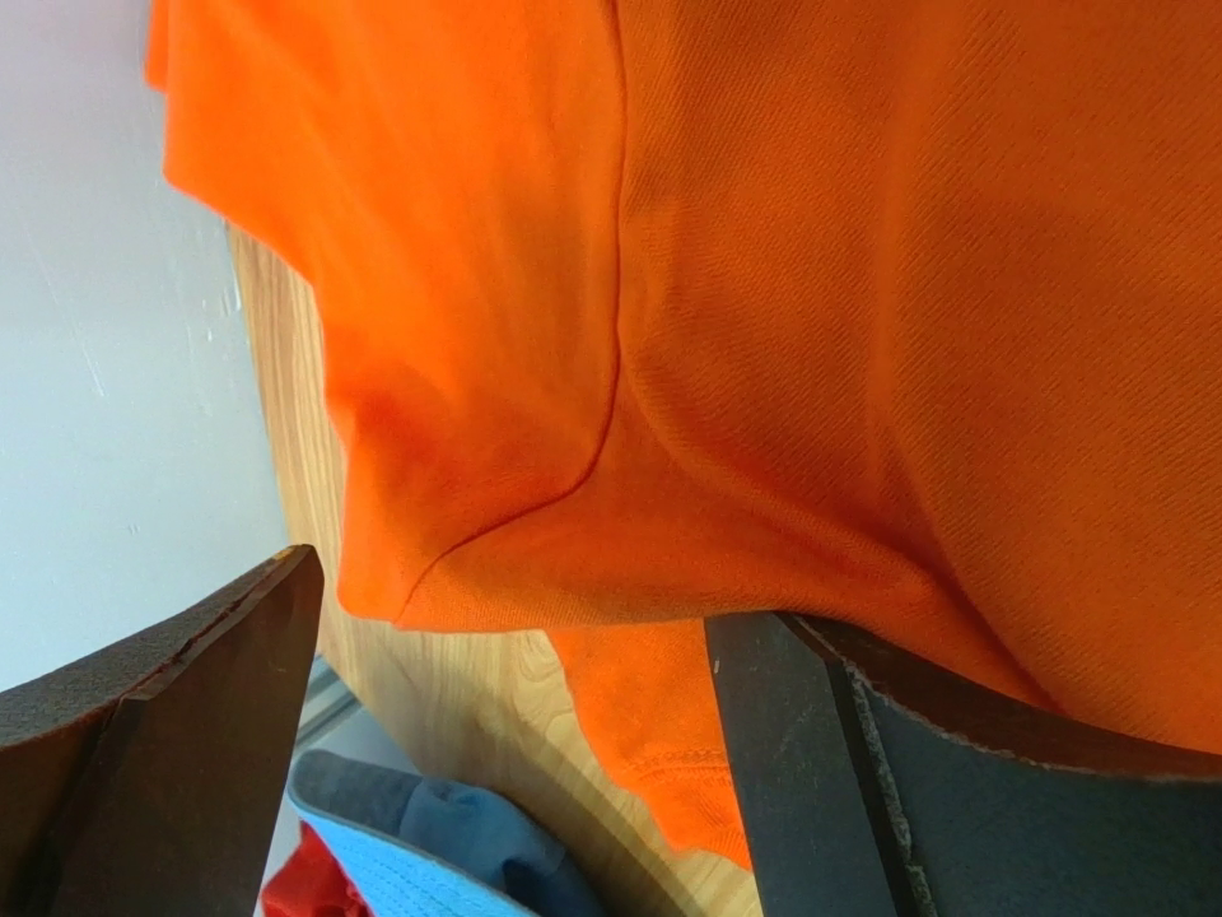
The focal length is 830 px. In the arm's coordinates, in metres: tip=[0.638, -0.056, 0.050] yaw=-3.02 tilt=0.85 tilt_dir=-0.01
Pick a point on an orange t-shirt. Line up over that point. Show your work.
Orange t-shirt: pixel (815, 282)
Going straight down, the gripper lands at: (514, 572)
Offset right in the picture: about 0.027 m
Offset up in the picture: about 0.060 m
Picture right, in the arm's axes = (cos(yaw), sin(yaw)) = (cos(-3.02), sin(-3.02)) = (-0.993, -0.121)
Picture up, in the arm's axes = (-sin(yaw), cos(yaw)) = (0.121, -0.993)
Move = offset right * picture right + offset up * picture up = 0.027 * (-0.993, -0.121) + 0.060 * (0.121, -0.993) = (-0.020, -0.063) m
Target = tip + move = (0.638, -0.056) + (-0.020, -0.063) = (0.618, -0.119) m
Distance to move = sqrt((-0.020)^2 + (-0.063)^2) = 0.066 m
Lined up before moving (within 0.02 m)? 0.066 >= 0.02, so no
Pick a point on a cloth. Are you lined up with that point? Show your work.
Cloth: pixel (503, 864)
Going straight down, the gripper lands at: (514, 572)
Offset right in the picture: about -0.010 m
Offset up in the picture: about -0.175 m
Picture right, in the arm's axes = (cos(yaw), sin(yaw)) = (cos(-3.02), sin(-3.02)) = (-0.993, -0.121)
Picture up, in the arm's axes = (-sin(yaw), cos(yaw)) = (0.121, -0.993)
Move = offset right * picture right + offset up * picture up = -0.010 * (-0.993, -0.121) + (-0.175) * (0.121, -0.993) = (-0.011, 0.175) m
Target = tip + move = (0.638, -0.056) + (-0.011, 0.175) = (0.627, 0.119) m
Distance to move = sqrt((-0.011)^2 + 0.175^2) = 0.175 m
Lined up (within 0.02 m)? 0.175 >= 0.02, so no
